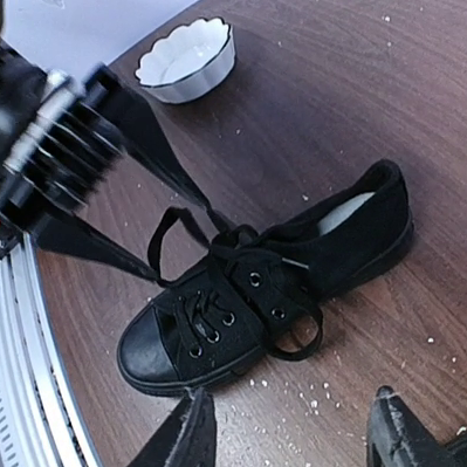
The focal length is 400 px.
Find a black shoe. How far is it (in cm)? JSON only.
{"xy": [219, 318], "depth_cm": 25.6}
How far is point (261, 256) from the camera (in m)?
0.258
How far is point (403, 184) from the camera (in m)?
0.254
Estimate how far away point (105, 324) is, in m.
0.336
